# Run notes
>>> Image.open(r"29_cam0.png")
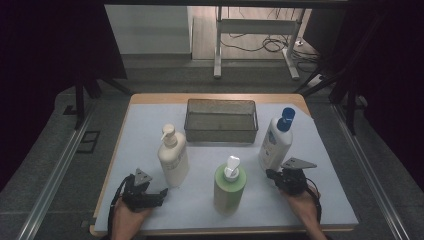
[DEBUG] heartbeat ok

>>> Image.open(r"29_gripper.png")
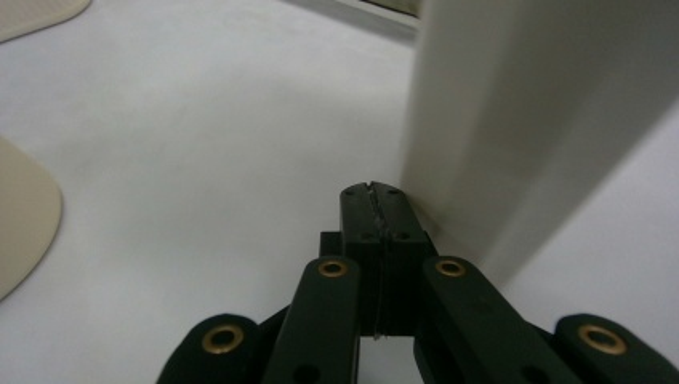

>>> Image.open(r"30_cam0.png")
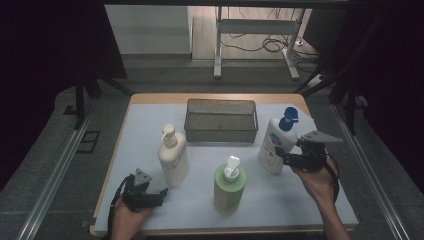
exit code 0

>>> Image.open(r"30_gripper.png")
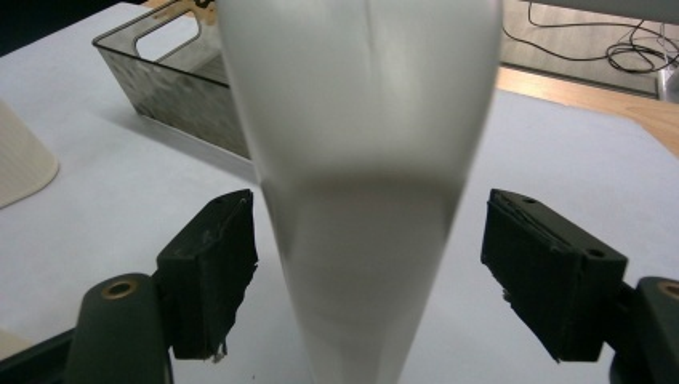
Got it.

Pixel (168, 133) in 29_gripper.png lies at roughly 17 centimeters from the camera.
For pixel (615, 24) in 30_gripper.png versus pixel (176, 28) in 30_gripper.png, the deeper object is pixel (615, 24) in 30_gripper.png.
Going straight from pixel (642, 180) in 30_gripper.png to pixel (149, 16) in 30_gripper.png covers 47 centimeters.
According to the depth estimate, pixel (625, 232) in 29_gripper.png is 13 centimeters from the camera.
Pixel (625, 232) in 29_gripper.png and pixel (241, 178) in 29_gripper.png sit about 15 centimeters from each other.
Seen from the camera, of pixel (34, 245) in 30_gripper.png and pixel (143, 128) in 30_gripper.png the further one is pixel (143, 128) in 30_gripper.png.
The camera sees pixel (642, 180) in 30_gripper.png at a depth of 28 centimeters.
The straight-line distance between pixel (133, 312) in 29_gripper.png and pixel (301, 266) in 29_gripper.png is 6 centimeters.
